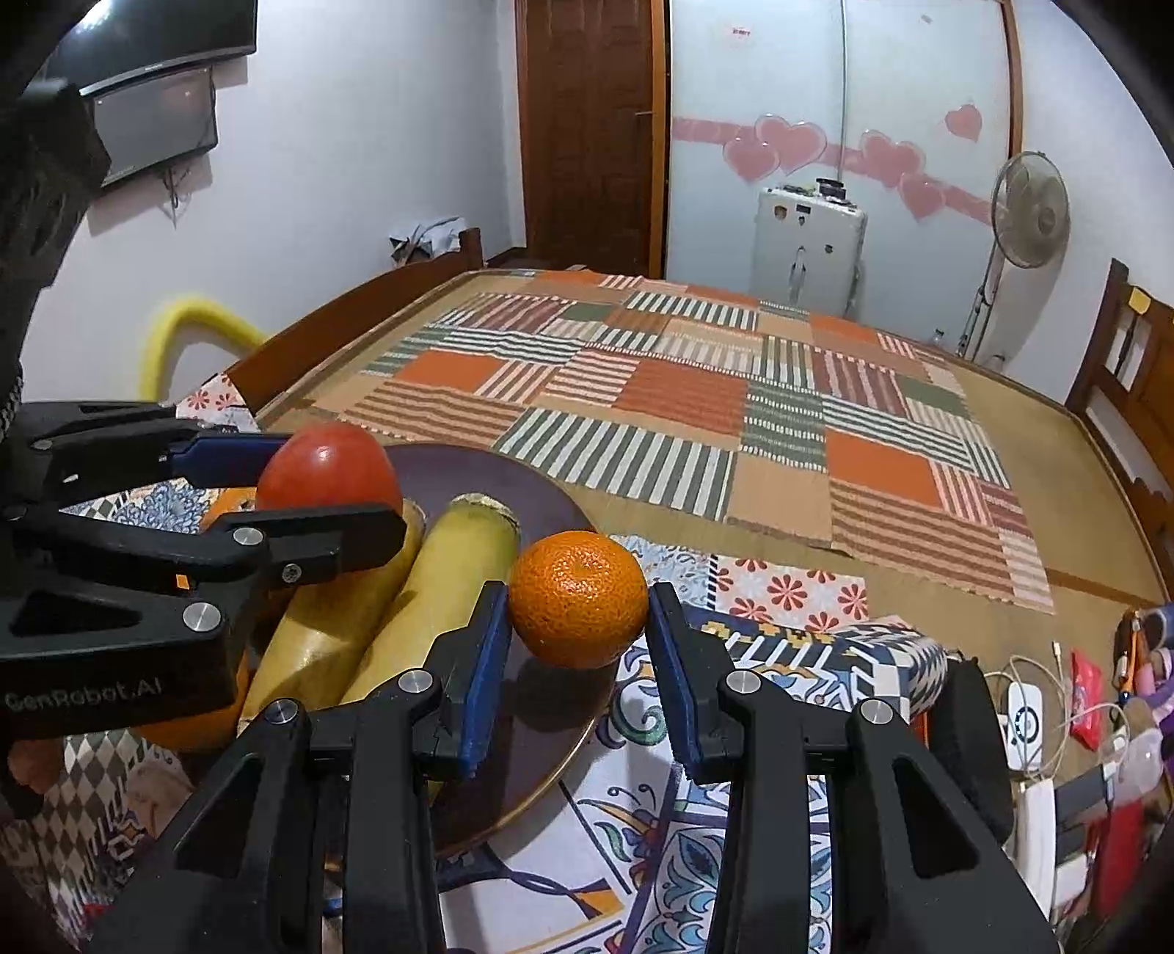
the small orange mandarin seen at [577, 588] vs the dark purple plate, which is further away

The dark purple plate

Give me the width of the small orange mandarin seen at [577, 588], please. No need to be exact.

35 millimetres

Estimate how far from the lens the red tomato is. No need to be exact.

111 millimetres

